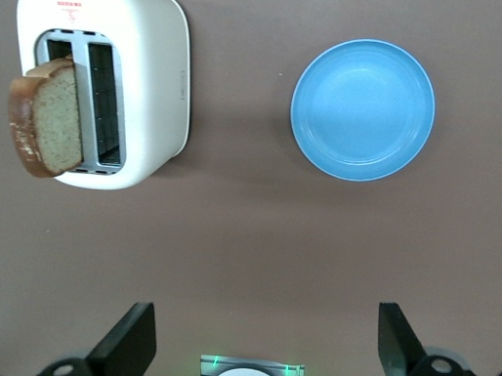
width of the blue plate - 0.20 meters
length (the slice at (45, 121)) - 0.10 meters
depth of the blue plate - 0.54 meters
